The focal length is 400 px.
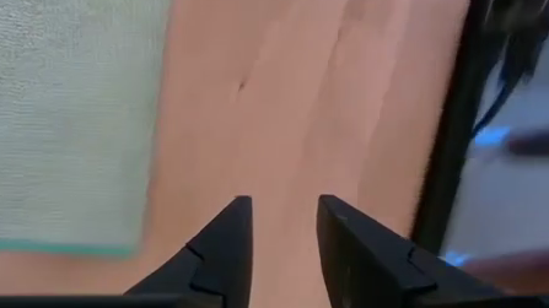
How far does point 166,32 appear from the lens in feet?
0.754

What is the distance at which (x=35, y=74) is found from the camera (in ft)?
0.669

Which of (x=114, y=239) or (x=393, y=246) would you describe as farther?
(x=114, y=239)

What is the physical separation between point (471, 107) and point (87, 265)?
0.921 feet

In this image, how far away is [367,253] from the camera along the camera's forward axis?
0.241ft

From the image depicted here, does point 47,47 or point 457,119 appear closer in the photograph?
point 47,47

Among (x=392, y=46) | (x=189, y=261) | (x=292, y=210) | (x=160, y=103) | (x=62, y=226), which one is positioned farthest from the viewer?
(x=392, y=46)

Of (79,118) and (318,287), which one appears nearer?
(79,118)

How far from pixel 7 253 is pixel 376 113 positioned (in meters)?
0.239

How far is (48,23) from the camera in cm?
20.7

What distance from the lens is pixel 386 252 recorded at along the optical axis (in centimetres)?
7.5

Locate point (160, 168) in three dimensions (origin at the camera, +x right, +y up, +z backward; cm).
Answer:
(-6.6, -0.9, -22.6)

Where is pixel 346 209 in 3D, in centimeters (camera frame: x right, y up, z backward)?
(1.7, -1.3, -9.6)

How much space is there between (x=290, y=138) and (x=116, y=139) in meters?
0.107

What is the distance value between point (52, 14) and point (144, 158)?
9.5cm

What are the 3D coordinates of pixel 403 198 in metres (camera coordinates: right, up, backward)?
(0.090, -0.031, -0.287)

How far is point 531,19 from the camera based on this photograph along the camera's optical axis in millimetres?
270

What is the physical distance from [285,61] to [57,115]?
0.140 meters

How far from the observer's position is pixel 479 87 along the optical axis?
305mm

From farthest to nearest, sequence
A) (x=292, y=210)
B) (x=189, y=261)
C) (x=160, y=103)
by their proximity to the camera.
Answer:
(x=292, y=210)
(x=160, y=103)
(x=189, y=261)

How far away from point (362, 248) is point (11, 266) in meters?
0.200

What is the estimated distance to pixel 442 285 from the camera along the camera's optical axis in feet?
0.210

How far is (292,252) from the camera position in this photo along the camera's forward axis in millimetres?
255
